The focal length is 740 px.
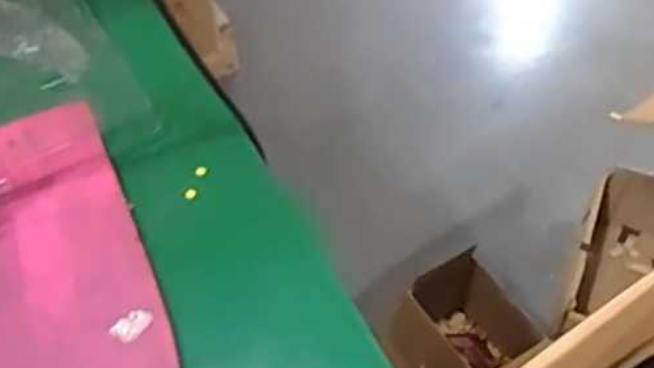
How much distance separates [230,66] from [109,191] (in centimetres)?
125.5

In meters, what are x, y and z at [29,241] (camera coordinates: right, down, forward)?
(-0.188, 0.037, 0.474)

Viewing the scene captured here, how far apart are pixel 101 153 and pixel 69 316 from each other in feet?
0.42

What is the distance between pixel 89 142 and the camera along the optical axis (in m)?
0.52

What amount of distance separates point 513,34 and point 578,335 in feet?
4.58

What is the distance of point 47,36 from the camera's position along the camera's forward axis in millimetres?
428

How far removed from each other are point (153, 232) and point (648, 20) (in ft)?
5.19

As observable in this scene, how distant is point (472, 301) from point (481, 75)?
865 millimetres

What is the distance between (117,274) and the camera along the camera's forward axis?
45.4 centimetres

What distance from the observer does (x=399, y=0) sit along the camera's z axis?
214.7cm

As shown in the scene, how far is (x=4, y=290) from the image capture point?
0.45 metres

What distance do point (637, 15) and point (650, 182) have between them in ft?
1.96

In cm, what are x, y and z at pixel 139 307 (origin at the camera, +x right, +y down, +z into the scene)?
(-11.1, 7.3, 43.9)

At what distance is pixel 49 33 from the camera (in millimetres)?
429

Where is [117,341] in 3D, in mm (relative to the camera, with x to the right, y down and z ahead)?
(-121, 91, 425)

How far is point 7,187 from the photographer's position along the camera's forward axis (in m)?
0.50

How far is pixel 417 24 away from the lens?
2.09 meters

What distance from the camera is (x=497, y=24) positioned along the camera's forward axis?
2.00 m
